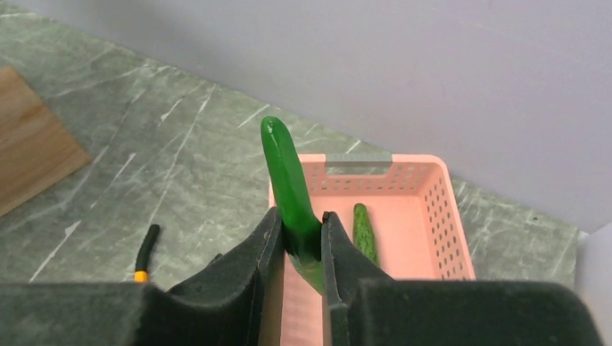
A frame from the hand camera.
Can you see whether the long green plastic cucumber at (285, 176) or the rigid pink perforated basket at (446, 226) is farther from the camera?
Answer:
the rigid pink perforated basket
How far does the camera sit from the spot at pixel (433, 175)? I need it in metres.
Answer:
about 0.475 metres
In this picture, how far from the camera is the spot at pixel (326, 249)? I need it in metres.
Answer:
about 0.102 metres
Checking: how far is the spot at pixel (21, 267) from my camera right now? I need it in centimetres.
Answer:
about 45.4 centimetres
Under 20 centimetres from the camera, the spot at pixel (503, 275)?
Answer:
no
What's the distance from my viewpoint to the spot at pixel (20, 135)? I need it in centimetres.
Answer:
about 52.8 centimetres
